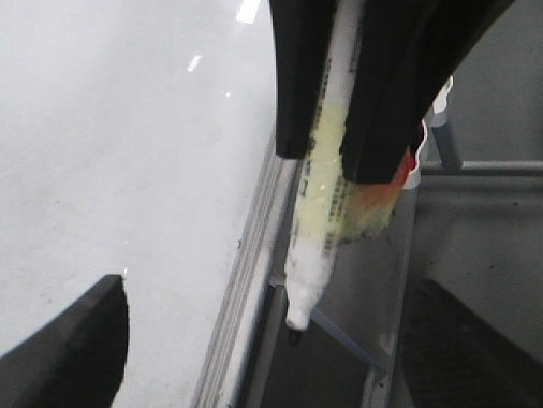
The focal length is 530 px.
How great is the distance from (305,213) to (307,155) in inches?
0.71

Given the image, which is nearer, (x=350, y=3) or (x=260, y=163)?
(x=350, y=3)

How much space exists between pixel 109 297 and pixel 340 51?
0.089 m

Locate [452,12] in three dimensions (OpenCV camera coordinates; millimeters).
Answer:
(48, -51, 138)

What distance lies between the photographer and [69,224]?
0.253 metres

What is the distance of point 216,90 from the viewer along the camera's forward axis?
30.3 cm

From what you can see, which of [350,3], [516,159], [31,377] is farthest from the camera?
[516,159]

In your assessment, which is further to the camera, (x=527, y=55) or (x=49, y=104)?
(x=527, y=55)

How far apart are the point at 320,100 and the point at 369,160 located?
0.072ft

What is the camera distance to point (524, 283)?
1.076 metres

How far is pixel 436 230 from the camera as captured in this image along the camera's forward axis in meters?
1.197

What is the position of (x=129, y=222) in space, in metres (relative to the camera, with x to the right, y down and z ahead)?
(-0.070, 0.009, 0.263)

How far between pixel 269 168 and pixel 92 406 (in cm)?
21.5

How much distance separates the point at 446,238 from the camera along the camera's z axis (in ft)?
3.874

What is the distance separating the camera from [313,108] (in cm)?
15.1

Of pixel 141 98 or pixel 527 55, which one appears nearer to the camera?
pixel 141 98

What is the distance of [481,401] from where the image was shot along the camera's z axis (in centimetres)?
8.1

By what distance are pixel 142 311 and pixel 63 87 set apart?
12.1 centimetres

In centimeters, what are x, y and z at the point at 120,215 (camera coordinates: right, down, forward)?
(-7.5, 0.5, 26.3)

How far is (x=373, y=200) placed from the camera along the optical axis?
0.556 ft

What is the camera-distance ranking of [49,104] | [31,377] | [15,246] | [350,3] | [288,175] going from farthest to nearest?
[288,175] → [49,104] → [15,246] → [350,3] → [31,377]

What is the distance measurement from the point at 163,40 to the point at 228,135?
0.219ft

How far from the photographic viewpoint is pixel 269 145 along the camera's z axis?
30.6cm
